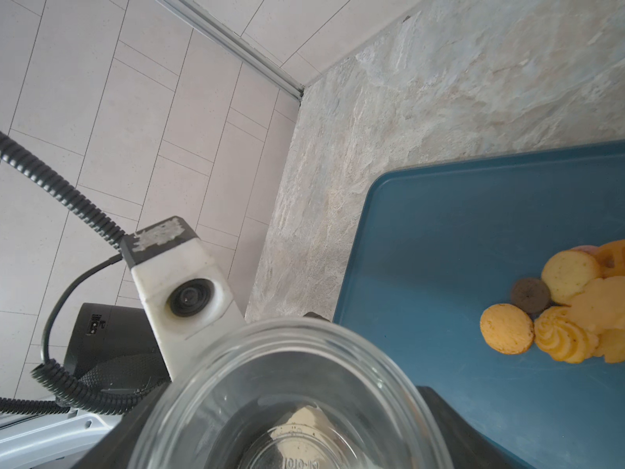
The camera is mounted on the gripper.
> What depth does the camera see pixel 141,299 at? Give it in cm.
About 10.3 centimetres from the camera.
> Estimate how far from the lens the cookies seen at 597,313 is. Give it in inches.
Depth: 8.0 inches.
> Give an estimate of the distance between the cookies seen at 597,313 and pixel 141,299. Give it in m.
approx 0.294 metres
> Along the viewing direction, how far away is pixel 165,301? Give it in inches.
About 4.1 inches from the camera.
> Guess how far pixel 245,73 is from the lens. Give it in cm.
The depth is 72.5 centimetres.
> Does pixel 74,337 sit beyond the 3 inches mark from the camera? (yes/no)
Yes.
